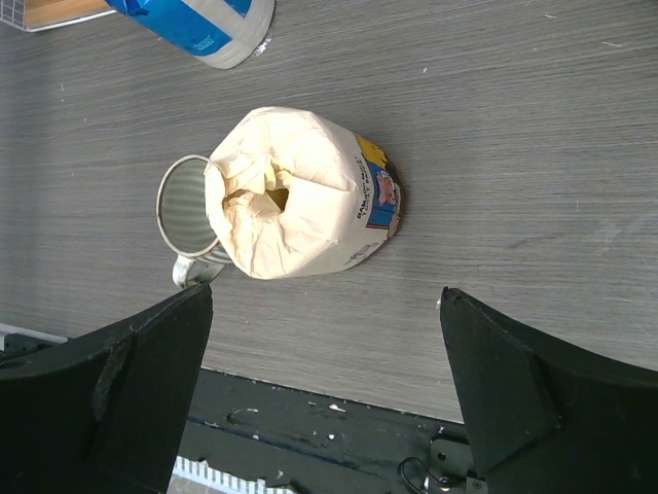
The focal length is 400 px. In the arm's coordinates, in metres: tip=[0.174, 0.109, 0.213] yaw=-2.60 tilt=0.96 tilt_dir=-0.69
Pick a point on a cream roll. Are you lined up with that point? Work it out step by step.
Cream roll: at (303, 196)
Where the gripper would land if lowered vertically: (432, 269)
Offset right in the picture: about -0.054 m
Offset up in the picture: about 0.049 m
Picture right, in the arm's axes = (cos(yaw), sin(yaw)) = (cos(-2.60), sin(-2.60)) = (-0.857, -0.516)
Picture up, in the arm's axes = (-sin(yaw), cos(yaw)) = (0.516, -0.857)
Move = offset right * picture right + offset up * picture up = -0.054 * (-0.857, -0.516) + 0.049 * (0.516, -0.857) = (0.072, -0.014) m
Goal = tip + move = (0.174, 0.109) + (0.072, -0.014) = (0.246, 0.095) m
Distance to move = sqrt(0.072^2 + (-0.014)^2) = 0.073 m
Lined up (within 0.02 m)? 0.073 >= 0.02, so no
